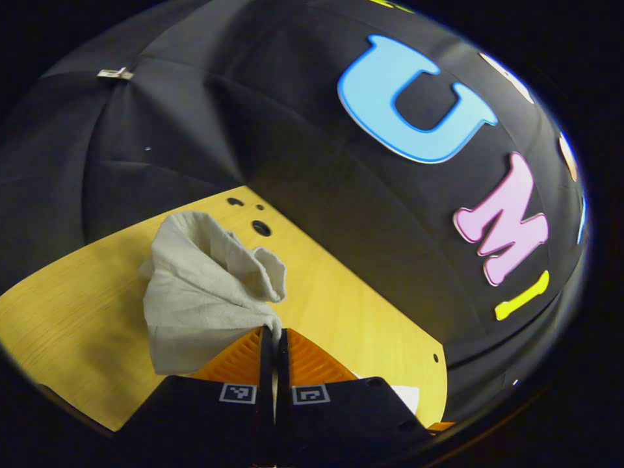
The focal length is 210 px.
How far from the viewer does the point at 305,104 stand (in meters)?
0.356

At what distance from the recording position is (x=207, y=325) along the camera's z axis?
0.112 m

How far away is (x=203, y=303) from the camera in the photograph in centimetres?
11.9

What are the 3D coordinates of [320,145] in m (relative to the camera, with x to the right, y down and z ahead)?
(0.025, -0.214, 0.409)

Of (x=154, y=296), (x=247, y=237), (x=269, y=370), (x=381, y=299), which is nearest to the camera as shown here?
(x=269, y=370)

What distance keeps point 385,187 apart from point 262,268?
34.8 cm

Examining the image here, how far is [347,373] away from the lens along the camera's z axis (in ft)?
0.245

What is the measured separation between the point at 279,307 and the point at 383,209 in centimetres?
30.6

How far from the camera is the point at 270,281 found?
154mm

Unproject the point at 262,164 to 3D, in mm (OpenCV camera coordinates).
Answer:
(-120, -202, 489)

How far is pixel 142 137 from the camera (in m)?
0.337

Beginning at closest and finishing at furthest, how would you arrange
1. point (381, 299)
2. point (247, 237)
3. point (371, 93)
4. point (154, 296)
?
1. point (154, 296)
2. point (371, 93)
3. point (247, 237)
4. point (381, 299)

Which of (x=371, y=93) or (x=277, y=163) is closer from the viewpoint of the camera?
(x=371, y=93)

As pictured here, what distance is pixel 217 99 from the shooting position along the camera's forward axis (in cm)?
37.6

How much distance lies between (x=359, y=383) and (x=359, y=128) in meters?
0.427

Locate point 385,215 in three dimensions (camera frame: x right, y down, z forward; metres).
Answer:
(0.162, -0.046, 0.438)

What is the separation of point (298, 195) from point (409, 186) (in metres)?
0.268

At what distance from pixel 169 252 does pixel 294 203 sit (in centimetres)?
42.2

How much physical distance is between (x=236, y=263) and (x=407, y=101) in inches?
15.91

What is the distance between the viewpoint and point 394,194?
40.3 centimetres

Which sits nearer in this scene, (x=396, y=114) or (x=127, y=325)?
(x=127, y=325)

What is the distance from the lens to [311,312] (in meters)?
0.360
